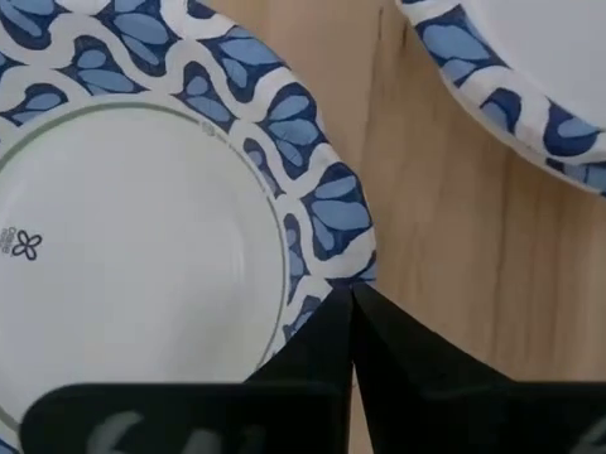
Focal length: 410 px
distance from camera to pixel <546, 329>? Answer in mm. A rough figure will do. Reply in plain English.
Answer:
The depth is 141 mm.
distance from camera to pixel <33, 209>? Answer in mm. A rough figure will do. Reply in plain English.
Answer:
The depth is 158 mm.
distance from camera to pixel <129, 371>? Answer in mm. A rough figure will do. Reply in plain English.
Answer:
The depth is 150 mm.
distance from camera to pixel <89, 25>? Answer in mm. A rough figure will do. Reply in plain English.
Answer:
The depth is 127 mm.
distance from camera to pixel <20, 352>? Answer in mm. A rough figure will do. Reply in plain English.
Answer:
The depth is 153 mm.
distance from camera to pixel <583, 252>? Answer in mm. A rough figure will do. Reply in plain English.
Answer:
The depth is 143 mm.
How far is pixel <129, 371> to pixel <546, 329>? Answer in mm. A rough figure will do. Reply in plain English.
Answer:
Roughly 151 mm in a straight line.
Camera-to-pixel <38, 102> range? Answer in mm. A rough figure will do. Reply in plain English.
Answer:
I'd say 148 mm.
